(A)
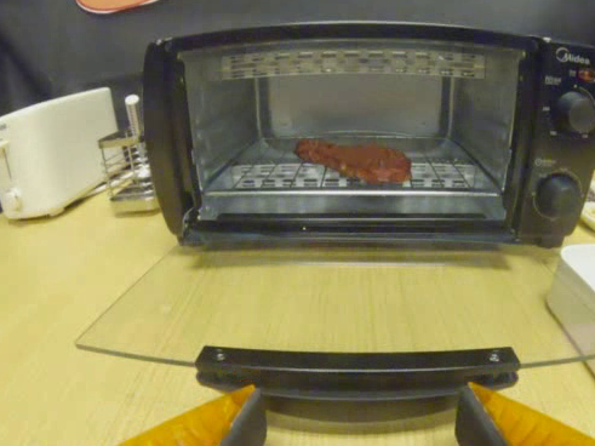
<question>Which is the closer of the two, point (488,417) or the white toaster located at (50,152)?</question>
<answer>Pretty sure it's point (488,417).</answer>
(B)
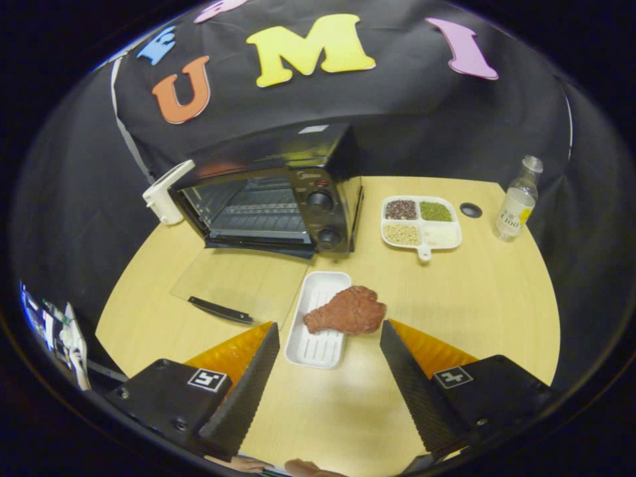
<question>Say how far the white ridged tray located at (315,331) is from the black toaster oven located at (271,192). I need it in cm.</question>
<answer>They're about 39.5 cm apart.</answer>
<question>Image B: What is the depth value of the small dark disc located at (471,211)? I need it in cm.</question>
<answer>About 40.8 cm.</answer>
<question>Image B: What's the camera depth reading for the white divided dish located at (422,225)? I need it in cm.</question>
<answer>Depth: 39.1 cm.</answer>
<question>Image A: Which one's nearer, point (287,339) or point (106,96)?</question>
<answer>Point (287,339) is nearer the lens.</answer>
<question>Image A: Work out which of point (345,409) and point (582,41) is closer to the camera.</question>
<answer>It looks like point (345,409) is nearer.</answer>
